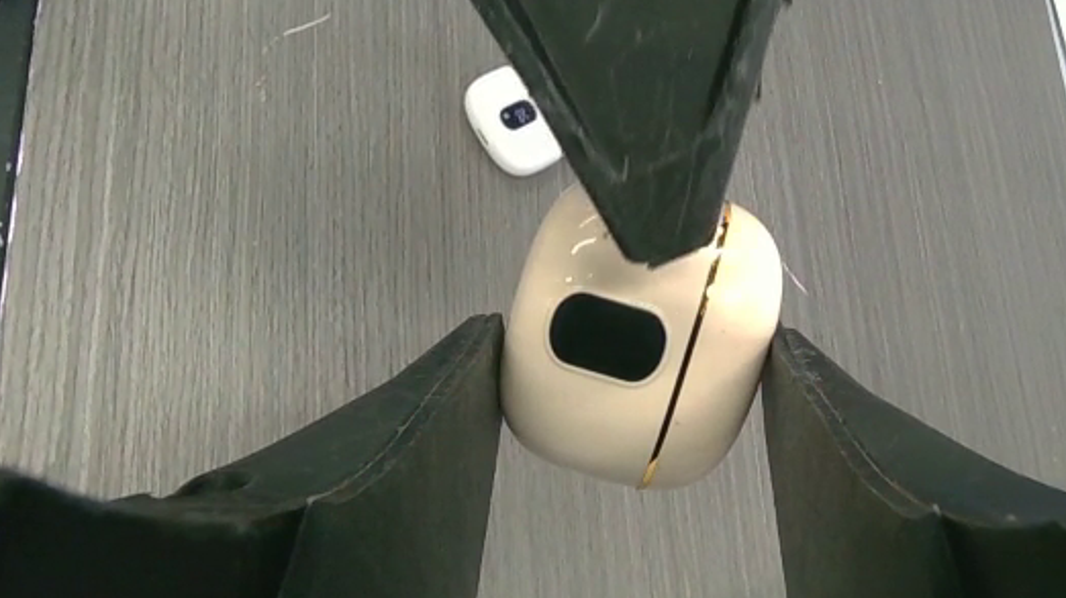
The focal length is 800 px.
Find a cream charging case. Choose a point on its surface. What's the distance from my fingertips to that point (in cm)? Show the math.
Where the fingertips would meet: at (631, 344), depth ≈ 14.9 cm
Cream charging case: at (640, 341), depth ≈ 12.8 cm
Ahead = object depth - fingertip depth = 12.8 - 14.9 = -2.1 cm
Right of the fingertips ≈ 0.2 cm
Down from the fingertips ≈ -0.3 cm
Straight-line distance = √(ahead² + right² + down²) = √((-2.1)² + 0.2² + (-0.3)²) = 2.1 cm
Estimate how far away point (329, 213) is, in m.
0.349
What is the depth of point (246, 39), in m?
0.350
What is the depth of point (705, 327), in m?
0.128
